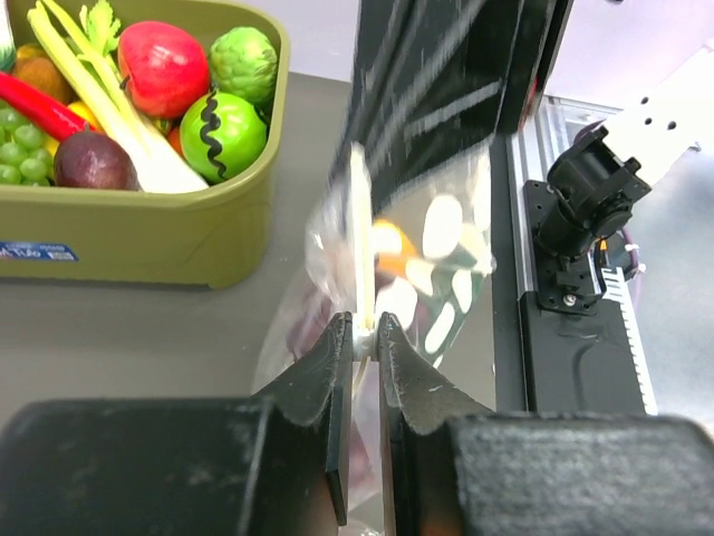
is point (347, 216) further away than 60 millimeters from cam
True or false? True
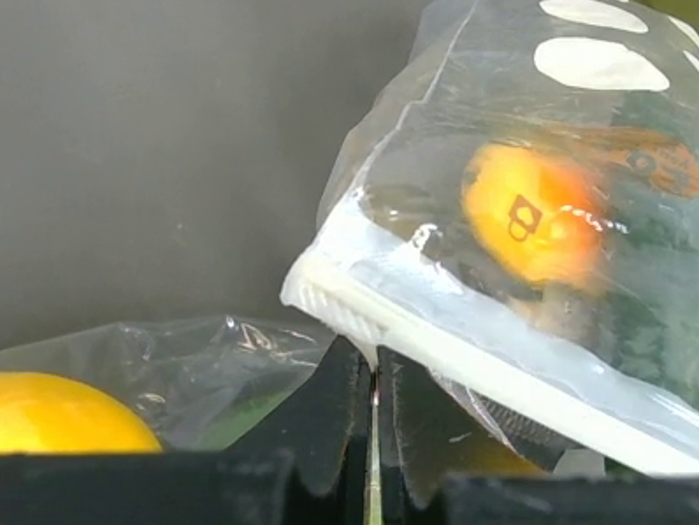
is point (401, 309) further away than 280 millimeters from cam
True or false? False
